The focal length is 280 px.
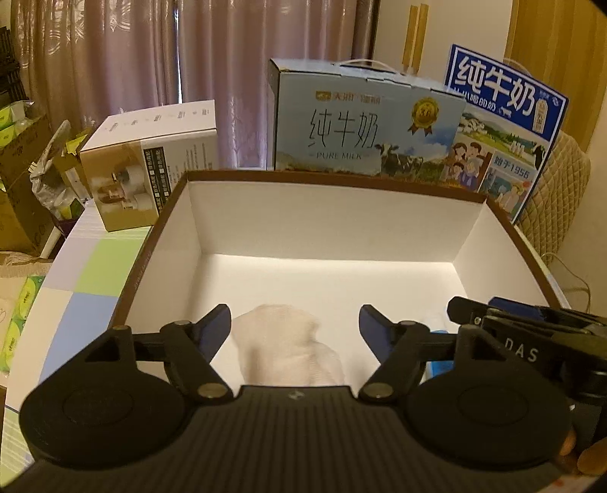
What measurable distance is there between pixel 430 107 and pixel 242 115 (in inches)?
42.20

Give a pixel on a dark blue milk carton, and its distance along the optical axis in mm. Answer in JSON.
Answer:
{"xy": [504, 129], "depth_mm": 351}

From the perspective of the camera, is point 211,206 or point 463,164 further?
point 463,164

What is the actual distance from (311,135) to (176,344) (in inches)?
12.08

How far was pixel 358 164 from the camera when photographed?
1.229ft

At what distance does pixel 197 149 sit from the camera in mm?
312

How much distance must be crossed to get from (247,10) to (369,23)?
518 mm

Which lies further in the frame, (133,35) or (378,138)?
(133,35)

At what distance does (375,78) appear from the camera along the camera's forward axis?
0.963 feet

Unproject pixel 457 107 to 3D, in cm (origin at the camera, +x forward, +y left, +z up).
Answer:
(32.8, -23.4, 19.3)

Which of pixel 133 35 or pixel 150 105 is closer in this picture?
pixel 133 35

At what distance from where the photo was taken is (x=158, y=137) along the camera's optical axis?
28.7 cm

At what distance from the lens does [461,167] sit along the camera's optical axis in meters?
0.435

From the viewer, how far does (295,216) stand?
29.8 cm

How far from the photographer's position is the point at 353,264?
0.342m

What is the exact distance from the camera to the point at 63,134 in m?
0.663

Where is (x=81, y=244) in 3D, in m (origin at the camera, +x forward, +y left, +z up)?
(0.325, 0.312, -0.006)

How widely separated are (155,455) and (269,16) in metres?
1.337

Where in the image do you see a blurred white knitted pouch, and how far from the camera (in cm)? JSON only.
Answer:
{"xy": [288, 353], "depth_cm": 19.6}

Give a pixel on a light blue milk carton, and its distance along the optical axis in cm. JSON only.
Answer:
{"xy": [364, 125], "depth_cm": 33.5}
